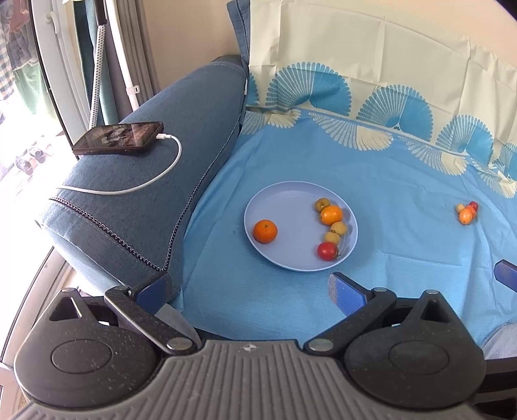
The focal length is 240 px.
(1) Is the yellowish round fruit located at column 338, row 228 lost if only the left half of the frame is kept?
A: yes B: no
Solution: A
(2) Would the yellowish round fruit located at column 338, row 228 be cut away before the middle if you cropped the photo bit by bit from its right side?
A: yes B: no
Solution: A
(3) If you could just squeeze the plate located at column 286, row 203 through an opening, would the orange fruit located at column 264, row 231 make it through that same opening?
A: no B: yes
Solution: B
